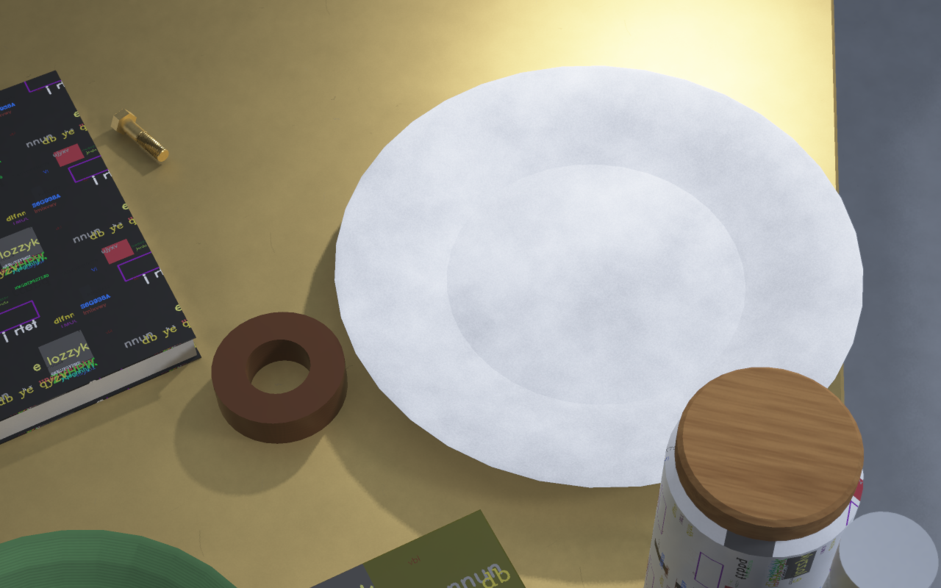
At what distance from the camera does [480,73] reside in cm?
92.8

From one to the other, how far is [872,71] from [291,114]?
4.110ft

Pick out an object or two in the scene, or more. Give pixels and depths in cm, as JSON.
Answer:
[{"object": "bolt", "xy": [138, 134], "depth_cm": 89.2}]

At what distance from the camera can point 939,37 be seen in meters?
2.03

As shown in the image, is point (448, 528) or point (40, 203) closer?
point (448, 528)

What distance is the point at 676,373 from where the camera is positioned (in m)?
0.80

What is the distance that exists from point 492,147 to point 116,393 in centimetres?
24.3

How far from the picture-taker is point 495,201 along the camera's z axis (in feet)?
2.85

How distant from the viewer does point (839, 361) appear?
2.562ft

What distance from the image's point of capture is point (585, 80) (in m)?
0.90

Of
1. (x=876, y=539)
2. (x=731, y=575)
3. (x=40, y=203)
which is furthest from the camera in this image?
(x=40, y=203)

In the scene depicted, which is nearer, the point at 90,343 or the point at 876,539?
the point at 876,539

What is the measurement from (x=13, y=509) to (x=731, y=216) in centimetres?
39.6

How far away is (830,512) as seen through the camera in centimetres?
58.8

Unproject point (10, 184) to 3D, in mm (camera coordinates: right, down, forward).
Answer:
(-247, -59, 860)

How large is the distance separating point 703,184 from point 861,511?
86.3 centimetres

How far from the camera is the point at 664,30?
947 mm

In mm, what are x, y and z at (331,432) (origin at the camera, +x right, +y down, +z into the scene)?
(-68, 68, 788)
